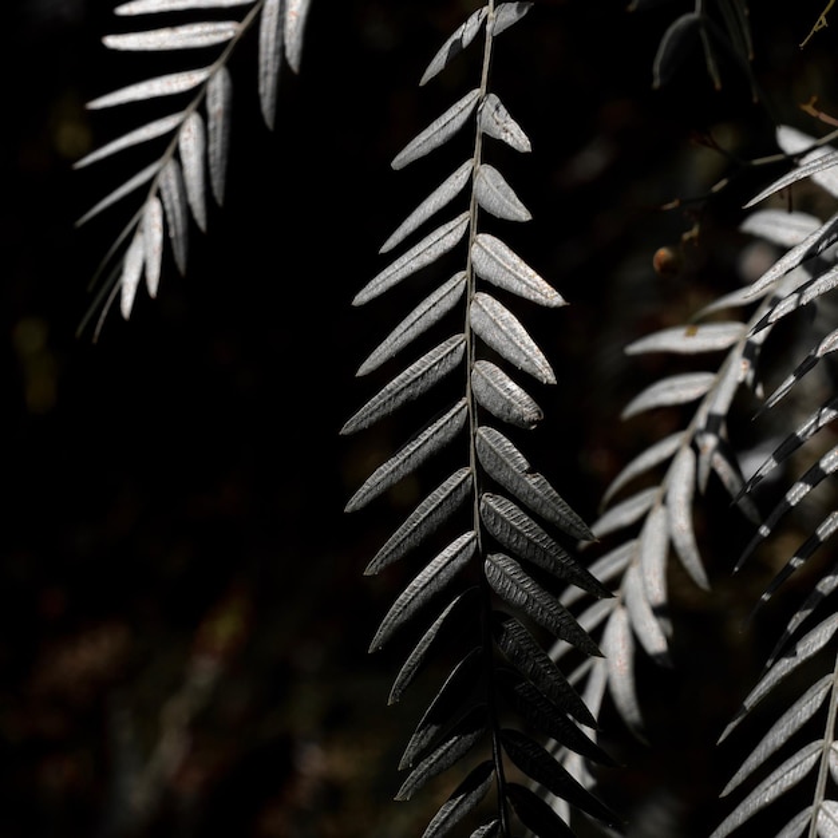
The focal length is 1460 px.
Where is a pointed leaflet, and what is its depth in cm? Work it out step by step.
Position in the image: (218, 129)
Opposite edges: (218, 205), (220, 67)
Apparent size = √((220 - 218)² + (205 - 67)²) = 138 px
Actual size ≈ 3.9 cm
Distance = focal length × actual size / apparent size = 1460 × 3.9 / 138 = 41.3 cm
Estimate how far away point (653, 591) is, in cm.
43.7
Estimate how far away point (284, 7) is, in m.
0.410
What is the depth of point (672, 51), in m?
0.383
